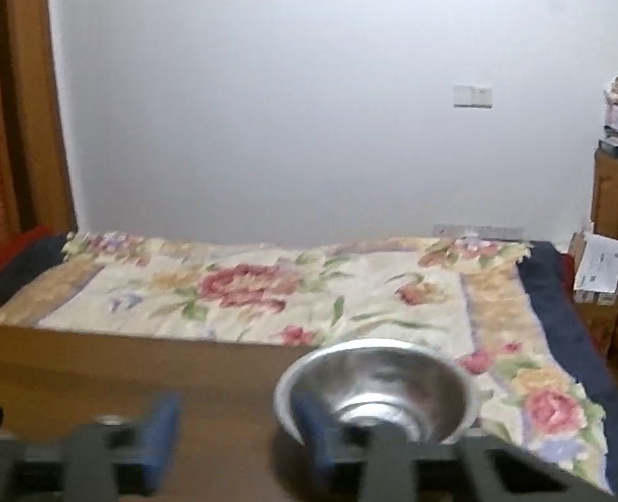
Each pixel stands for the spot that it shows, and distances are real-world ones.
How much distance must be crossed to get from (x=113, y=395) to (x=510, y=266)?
1118mm

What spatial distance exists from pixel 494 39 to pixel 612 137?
63.9cm

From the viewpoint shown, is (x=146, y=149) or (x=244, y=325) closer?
(x=244, y=325)

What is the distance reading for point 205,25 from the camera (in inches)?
77.71

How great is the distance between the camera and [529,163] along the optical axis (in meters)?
1.976

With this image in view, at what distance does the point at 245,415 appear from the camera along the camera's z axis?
0.342 m

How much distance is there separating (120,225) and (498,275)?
6.068 feet

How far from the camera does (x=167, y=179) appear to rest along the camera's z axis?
2.243 meters

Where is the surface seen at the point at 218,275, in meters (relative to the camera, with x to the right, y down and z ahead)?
(-0.241, 0.064, 1.308)

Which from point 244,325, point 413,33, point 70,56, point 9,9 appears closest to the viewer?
point 244,325

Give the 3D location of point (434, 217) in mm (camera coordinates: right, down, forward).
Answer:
(552, -150, 2125)

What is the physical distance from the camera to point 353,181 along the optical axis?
2.125 meters

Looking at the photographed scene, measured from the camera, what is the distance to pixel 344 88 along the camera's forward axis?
199.8cm

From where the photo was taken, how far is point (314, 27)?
1.923 metres

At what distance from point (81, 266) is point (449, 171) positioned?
4.953ft

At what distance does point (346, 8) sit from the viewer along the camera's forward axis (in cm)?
187.9

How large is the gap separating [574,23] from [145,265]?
77.18 inches

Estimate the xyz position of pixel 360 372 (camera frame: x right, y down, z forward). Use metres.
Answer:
(0.038, 0.087, 0.346)

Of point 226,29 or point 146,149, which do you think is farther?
point 146,149

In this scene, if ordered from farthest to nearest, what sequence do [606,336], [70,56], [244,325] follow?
[70,56]
[606,336]
[244,325]

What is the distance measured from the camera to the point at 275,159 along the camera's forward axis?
7.021ft

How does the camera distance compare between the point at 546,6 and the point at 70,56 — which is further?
the point at 70,56

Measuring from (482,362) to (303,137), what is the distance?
1449mm
